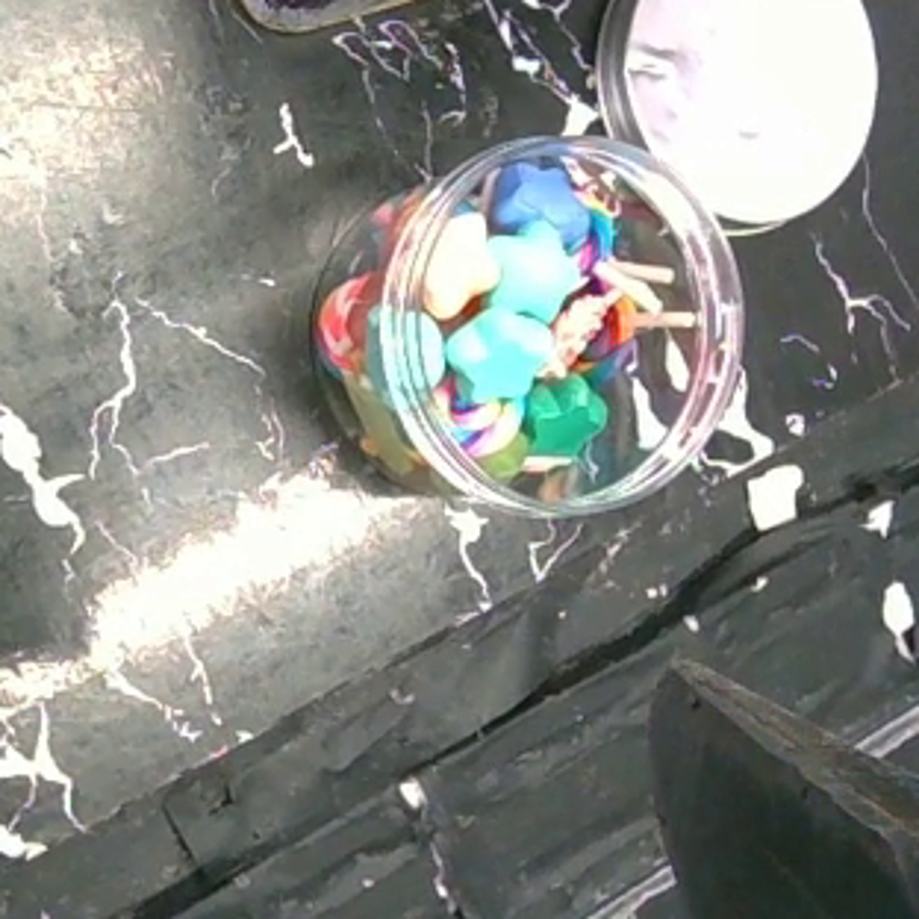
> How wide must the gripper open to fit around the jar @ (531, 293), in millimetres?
99 millimetres
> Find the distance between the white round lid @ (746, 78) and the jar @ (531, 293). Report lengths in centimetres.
11.7 centimetres
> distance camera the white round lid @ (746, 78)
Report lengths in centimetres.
34.4 centimetres
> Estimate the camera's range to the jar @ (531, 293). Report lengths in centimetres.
28.2 centimetres
